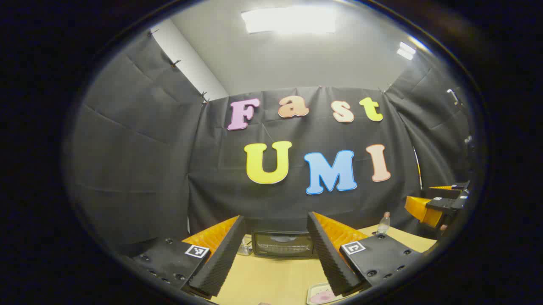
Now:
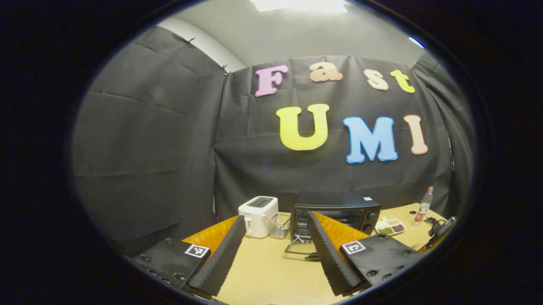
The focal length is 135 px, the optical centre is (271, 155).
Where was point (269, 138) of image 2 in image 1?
[237, 171]
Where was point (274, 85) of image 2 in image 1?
[245, 120]
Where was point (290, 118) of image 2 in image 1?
[256, 154]
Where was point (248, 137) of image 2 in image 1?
[219, 168]
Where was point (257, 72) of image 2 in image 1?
[232, 104]
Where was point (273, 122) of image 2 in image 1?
[241, 157]
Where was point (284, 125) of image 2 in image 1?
[250, 161]
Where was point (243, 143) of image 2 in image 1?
[214, 174]
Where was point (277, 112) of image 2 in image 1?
[245, 148]
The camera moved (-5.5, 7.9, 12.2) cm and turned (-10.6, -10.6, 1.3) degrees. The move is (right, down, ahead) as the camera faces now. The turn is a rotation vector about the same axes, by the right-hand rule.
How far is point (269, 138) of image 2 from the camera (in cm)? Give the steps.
Same point in image 1: (237, 171)
Lens distortion: small
Without the rotation = (237, 171) rotated by (10.6, 10.6, -1.3) degrees = (263, 146)
Parallax in y = 146 - 138 = 8 px, too small to triangulate
Depth by eye: about 89.1 cm
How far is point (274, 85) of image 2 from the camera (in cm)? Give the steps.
Same point in image 1: (245, 120)
Lens distortion: too large to triangulate
Depth by eye: about 95.7 cm
